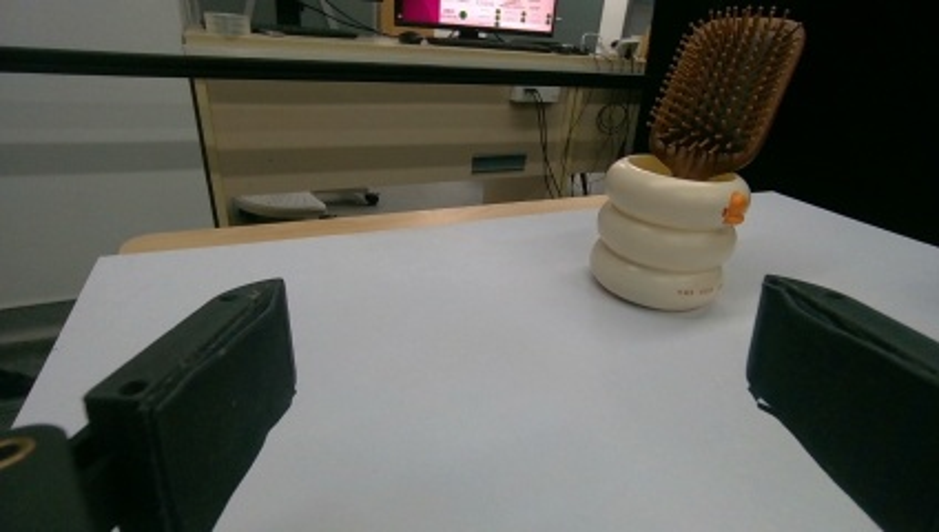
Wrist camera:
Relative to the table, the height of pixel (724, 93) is 15.1 cm.
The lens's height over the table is 17.9 cm.
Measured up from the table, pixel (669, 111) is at 13.4 cm.
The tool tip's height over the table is 12.3 cm.
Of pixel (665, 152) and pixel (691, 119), pixel (665, 152) is lower.
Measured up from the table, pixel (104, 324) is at 0.0 cm.
